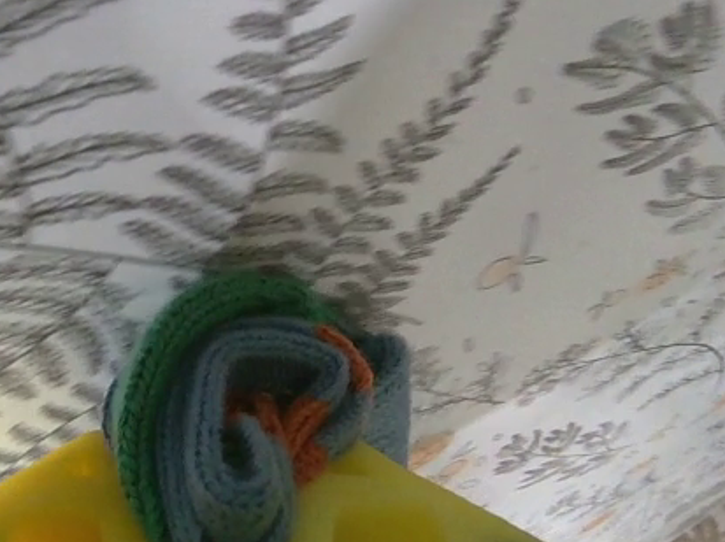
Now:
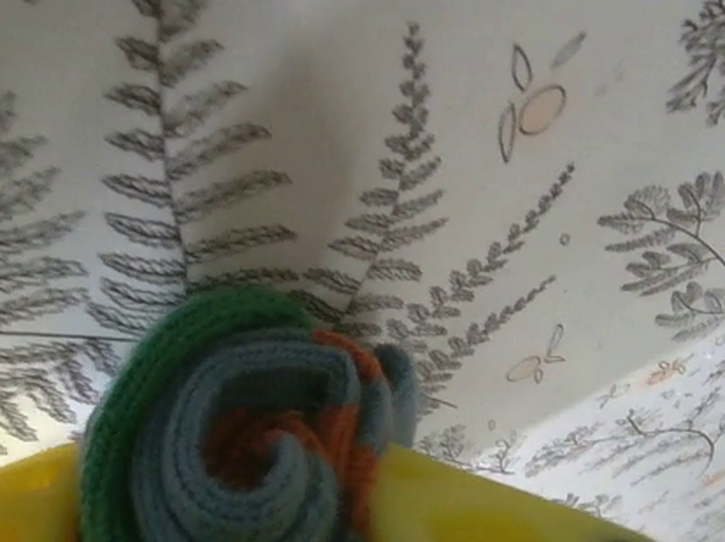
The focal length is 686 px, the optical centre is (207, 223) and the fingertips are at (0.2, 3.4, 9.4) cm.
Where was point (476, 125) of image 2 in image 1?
out of view
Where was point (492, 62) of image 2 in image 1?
out of view
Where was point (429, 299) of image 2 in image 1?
[360, 179]
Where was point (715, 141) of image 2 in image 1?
out of view
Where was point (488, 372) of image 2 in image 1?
[454, 278]
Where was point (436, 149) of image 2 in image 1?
out of view
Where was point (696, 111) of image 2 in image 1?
out of view
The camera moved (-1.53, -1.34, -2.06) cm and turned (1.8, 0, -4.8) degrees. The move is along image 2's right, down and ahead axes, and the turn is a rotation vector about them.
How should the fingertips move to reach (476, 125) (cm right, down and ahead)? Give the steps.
Same point in image 1: out of view, so can't triangulate
Estimated depth ≈ 8.6 cm
Right of the camera = (x - centre x) · depth / focal length = (476 - 207) · 8.6 / 686 = 3.4 cm
Down from the camera = (y - centre y) · depth / focal length = (125 - 223) · 8.6 / 686 = -1.2 cm
From the fingertips = (right, down, depth) - fingertips = (3.4, -1.2, 8.6) - (0.2, 3.4, 9.4) = (3.2, -4.6, -0.8) cm
If I closed now, would that point be between the fingertips? no
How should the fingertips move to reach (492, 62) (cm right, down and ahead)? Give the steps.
Same point in image 1: out of view, so can't triangulate
Estimated depth ≈ 7.9 cm
Right of the camera = (x - centre x) · depth / focal length = (492 - 207) · 7.9 / 686 = 3.3 cm
Down from the camera = (y - centre y) · depth / focal length = (62 - 223) · 7.9 / 686 = -1.9 cm
From the fingertips = (right, down, depth) - fingertips = (3.3, -1.9, 7.9) - (0.2, 3.4, 9.4) = (3.1, -5.3, -1.5) cm
If I closed now, would that point be between the fingertips? no
